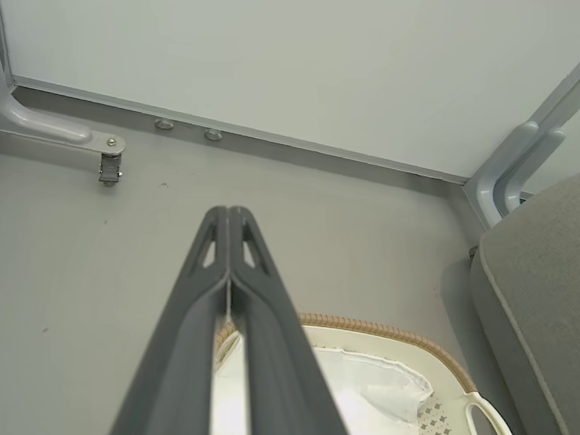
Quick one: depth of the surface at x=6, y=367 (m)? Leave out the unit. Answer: 0.393
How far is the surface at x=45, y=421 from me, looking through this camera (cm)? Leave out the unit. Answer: 38.1
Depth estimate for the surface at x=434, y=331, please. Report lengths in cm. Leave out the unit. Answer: 67.1
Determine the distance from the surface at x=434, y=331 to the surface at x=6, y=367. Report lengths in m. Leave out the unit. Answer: 0.616
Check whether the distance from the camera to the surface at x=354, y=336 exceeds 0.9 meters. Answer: no
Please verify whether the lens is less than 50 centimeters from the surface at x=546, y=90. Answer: no
